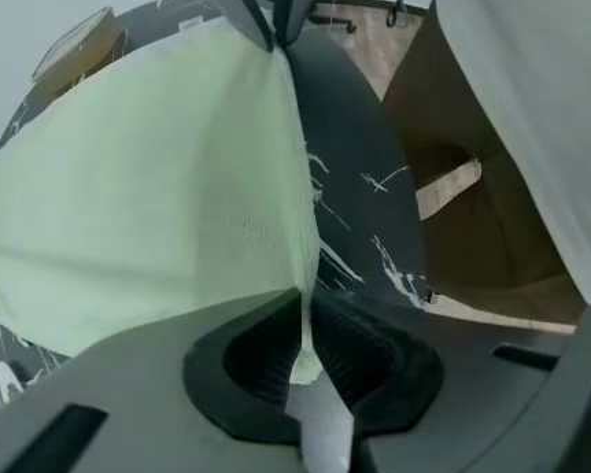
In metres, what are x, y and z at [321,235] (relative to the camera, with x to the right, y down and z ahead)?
(0.015, -0.001, 0.120)

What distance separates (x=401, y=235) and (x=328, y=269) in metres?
0.048

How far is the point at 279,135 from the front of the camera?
0.426 ft

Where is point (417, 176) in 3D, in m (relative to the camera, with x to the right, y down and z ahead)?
(0.198, -0.091, 0.293)

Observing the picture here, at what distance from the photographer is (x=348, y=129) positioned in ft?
0.410

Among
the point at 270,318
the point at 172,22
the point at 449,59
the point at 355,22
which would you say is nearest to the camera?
the point at 270,318

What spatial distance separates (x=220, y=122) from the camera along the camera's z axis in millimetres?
130

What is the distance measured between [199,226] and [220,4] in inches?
6.16

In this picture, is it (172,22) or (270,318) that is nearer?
(270,318)

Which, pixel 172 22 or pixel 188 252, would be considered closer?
pixel 188 252

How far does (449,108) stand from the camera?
13.9 centimetres

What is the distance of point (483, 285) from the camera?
154 millimetres

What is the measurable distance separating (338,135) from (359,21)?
157.2 cm

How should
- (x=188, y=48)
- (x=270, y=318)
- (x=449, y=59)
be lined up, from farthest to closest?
(x=188, y=48), (x=449, y=59), (x=270, y=318)

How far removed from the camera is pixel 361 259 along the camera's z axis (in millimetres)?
118

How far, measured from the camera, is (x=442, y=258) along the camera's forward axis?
226 millimetres

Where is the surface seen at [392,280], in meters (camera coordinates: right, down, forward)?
(0.056, 0.027, 0.115)

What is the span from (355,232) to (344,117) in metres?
0.081

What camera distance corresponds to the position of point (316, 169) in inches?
4.88

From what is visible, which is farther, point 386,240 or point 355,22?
point 355,22

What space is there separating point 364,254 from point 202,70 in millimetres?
191

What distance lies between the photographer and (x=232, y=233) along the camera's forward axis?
131 millimetres

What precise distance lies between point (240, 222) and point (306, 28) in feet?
0.644
